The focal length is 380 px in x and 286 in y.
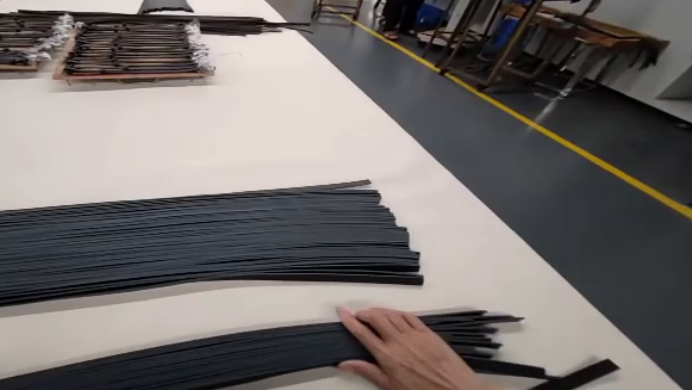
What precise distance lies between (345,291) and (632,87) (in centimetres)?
349.2

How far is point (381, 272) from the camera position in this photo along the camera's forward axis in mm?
543

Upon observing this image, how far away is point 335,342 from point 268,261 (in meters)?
0.16

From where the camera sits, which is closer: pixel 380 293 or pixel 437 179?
pixel 380 293

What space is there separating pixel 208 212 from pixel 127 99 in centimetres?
49.6

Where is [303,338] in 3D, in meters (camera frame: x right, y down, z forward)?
(-0.050, 0.213, 0.438)

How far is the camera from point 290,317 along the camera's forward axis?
45.7 cm

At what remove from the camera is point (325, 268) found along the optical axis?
52.7 centimetres

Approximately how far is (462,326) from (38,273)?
53.2cm

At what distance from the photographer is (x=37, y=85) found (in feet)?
2.52

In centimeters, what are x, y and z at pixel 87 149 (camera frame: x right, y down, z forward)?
(-44.3, -10.2, 57.5)

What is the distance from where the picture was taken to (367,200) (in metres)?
0.66

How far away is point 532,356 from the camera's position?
501mm

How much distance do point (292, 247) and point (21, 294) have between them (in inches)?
14.17

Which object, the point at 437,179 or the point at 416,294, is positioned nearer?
the point at 416,294

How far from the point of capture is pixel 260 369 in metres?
0.41

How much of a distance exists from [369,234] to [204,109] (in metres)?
0.52

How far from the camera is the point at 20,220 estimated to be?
1.420 feet

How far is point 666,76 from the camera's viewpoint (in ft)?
9.82

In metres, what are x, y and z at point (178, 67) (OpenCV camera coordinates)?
(-0.443, -0.453, 0.934)
